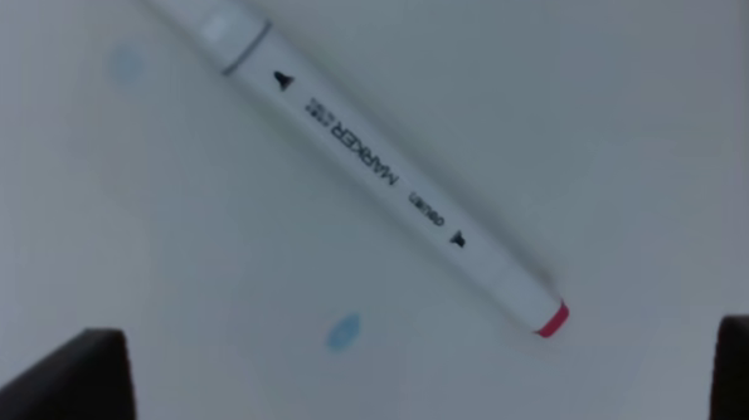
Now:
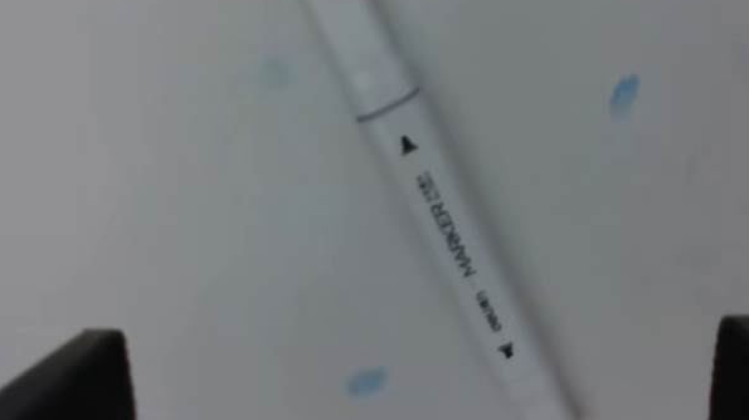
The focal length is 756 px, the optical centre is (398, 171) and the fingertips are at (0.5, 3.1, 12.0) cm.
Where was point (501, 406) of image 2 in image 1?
[475, 299]
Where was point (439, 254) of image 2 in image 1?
[357, 171]
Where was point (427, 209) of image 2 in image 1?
[327, 132]
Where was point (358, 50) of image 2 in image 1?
[194, 3]
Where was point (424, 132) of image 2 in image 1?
[293, 63]
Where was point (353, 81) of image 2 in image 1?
[202, 35]
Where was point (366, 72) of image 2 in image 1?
[212, 21]
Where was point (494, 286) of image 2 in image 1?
[421, 184]
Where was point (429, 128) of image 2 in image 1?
[296, 57]
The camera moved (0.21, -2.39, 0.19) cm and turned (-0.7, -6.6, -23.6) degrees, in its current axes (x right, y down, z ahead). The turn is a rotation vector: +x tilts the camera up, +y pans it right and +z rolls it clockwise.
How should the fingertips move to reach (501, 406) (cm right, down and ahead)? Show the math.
In image 1: (475, 299)
Lens distortion: small
With the camera's turn undone = (475, 299) rotated by (0.7, 6.6, 23.6) degrees = (505, 330)
Parallax in y = 330 - 406 = -76 px
Pixels from centre = 330 - 171 = 159 px
Depth = (focal length × move down - pixels from centre × move ahead) / parallax = (756 × (-2.39) - 159 × 0.19) / (-76) = (-1806.84 - 30.21) / (-76) = -1837.05 / (-76) = 24.2 cm
Right of the camera = (x - centre x) × depth / focal length = (501 - 398) × 24.2 / 756 = 3.3 cm
Down from the camera = (y - centre y) × depth / focal length = (406 - 171) × 24.2 / 756 = 7.5 cm
From the fingertips = (right, down, depth) - fingertips = (3.3, 7.5, 24.2) - (0.5, 3.1, 12.0) = (2.8, 4.4, 12.2) cm
Between the fingers? no
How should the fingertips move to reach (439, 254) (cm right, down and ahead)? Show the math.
In image 1: (357, 171)
Lens distortion: small
With the camera's turn undone = (357, 171) rotated by (0.7, 6.6, 23.6) degrees = (447, 163)
Parallax in y = 163 - 254 = -91 px
Pixels from centre = 163 - 171 = -8 px
Depth = (focal length × move down - pixels from centre × move ahead) / parallax = (756 × (-2.39) - (-8) × 0.19) / (-91) = (-1806.84 - (-1.52)) / (-91) = -1805.32 / (-91) = 19.8 cm
Right of the camera = (x - centre x) × depth / focal length = (439 - 398) × 19.8 / 756 = 1.1 cm
Down from the camera = (y - centre y) × depth / focal length = (254 - 171) × 19.8 / 756 = 2.2 cm
From the fingertips = (right, down, depth) - fingertips = (1.1, 2.2, 19.8) - (0.5, 3.1, 12.0) = (0.6, -0.9, 7.8) cm
Between the fingers? no
